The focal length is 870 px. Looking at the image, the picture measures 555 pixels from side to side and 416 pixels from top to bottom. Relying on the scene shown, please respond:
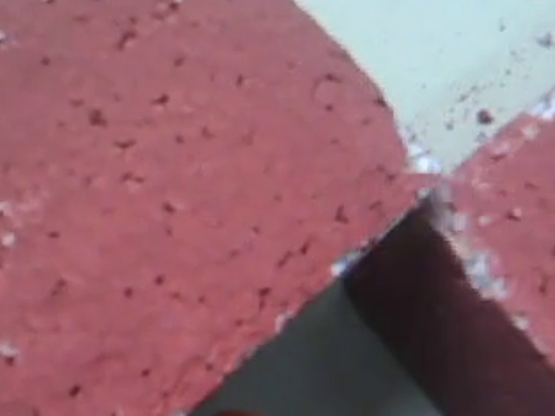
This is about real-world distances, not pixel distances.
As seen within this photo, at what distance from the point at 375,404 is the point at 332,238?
0.063m

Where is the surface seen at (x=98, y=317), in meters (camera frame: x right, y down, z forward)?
(-0.023, 0.014, 0.108)

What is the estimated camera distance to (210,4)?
0.121m

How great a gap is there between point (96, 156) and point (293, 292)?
3.1 centimetres

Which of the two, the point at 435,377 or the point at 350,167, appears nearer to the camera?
the point at 350,167

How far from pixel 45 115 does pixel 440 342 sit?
0.075m

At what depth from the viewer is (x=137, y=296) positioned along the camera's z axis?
0.110 metres

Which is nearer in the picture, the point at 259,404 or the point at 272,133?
the point at 272,133

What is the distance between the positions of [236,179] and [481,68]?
0.096 meters

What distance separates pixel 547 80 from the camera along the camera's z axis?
0.639ft

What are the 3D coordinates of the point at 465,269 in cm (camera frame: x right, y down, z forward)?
(2.7, 0.9, 12.7)

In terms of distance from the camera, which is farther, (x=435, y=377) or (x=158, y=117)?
(x=435, y=377)

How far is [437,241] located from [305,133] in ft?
0.089

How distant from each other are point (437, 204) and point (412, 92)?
0.065m

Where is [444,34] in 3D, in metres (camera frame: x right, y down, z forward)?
(0.036, -0.037, 0.195)

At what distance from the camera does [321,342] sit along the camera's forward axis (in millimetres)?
169

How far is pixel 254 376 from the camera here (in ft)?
0.542

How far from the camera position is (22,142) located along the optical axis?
0.371ft

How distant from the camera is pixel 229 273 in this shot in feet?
0.366

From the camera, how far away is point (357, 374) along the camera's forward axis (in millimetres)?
168

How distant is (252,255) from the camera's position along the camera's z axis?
0.113 metres
